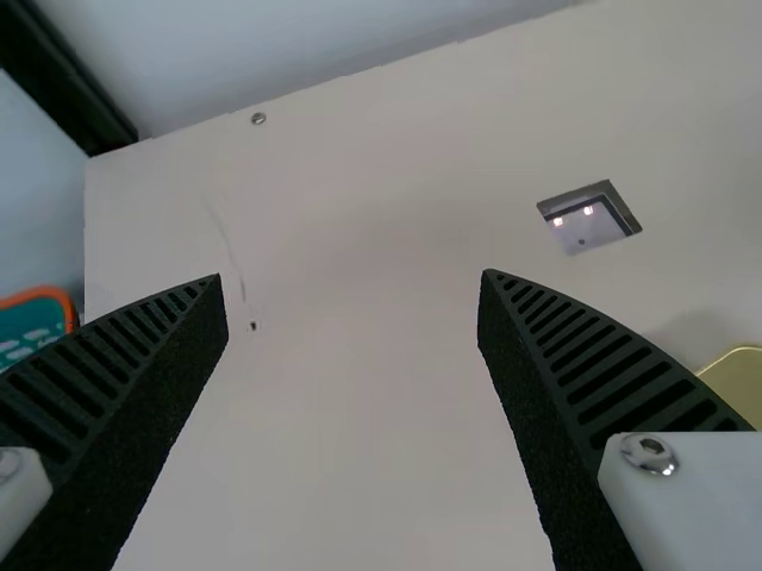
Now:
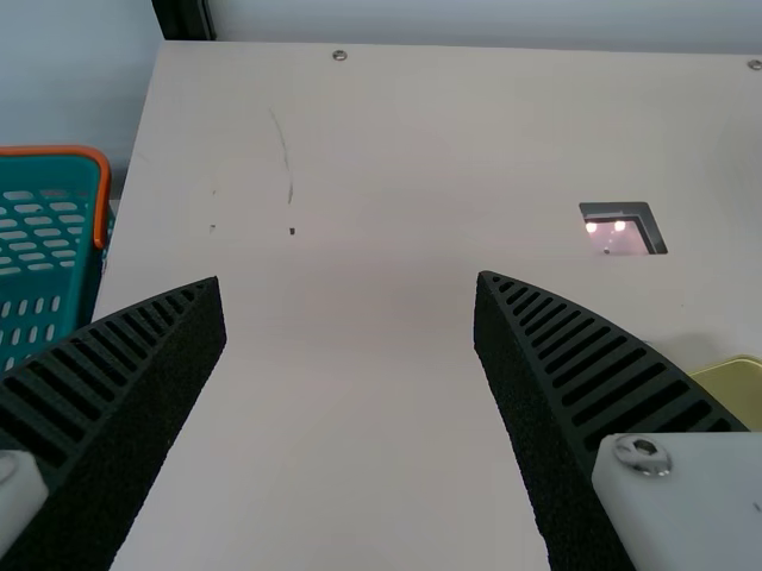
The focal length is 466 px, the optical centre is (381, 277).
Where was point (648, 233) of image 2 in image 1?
[618, 211]
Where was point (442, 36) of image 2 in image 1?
[358, 57]
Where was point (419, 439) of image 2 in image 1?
[427, 510]
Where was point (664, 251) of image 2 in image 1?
[639, 229]
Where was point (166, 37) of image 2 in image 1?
[89, 155]
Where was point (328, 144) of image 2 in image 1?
[267, 218]
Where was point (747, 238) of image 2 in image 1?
[728, 183]
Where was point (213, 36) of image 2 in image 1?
[135, 139]
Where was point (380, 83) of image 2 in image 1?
[305, 135]
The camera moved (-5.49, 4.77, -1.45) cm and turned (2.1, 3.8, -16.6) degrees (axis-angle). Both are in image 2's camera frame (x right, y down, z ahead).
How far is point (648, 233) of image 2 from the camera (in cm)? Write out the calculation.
Match in image 1: (618, 211)
Lens distortion: small
With the camera's turn undone = (618, 211) rotated by (-2.1, -3.8, 16.6) degrees = (586, 294)
Shift in x = 586 - 648 = -62 px
Pixels from centre = 586 - 381 = 205 px
Depth = (focal length · move right - pixels from centre · move ahead) / shift = (466 · (-5.49) - 205 · (-1.45)) / (-62) = (-2558.34 - (-297.25)) / (-62) = -2261.09 / (-62) = 36.5 cm
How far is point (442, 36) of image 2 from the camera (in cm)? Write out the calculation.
Match in image 1: (358, 57)
Lens distortion: small
With the camera's turn undone = (358, 57) rotated by (-2.1, -3.8, 16.6) degrees = (389, 75)
Shift in x = 389 - 442 = -53 px
Pixels from centre = 389 - 381 = 8 px
Depth = (focal length · move right - pixels from centre · move ahead) / shift = (466 · (-5.49) - 8 · (-1.45)) / (-53) = (-2558.34 - (-11.6)) / (-53) = -2546.74 / (-53) = 48.1 cm
